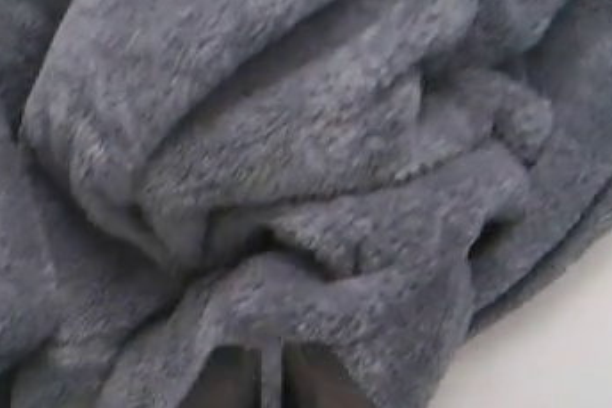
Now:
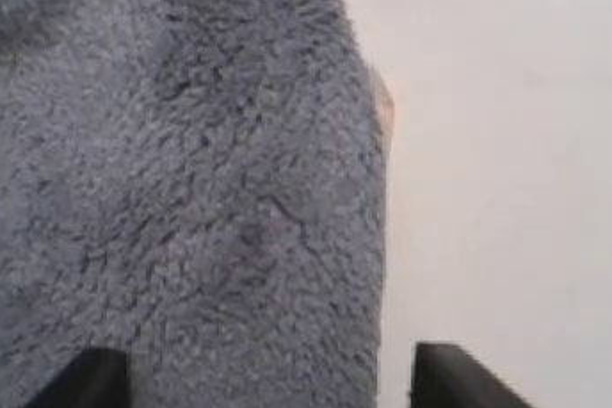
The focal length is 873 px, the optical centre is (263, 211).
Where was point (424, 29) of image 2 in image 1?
out of view
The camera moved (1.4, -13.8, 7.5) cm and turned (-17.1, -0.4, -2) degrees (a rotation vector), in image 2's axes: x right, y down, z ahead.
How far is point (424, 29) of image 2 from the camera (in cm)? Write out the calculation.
Same point in image 1: out of view, so can't triangulate
Depth ≈ 22.3 cm
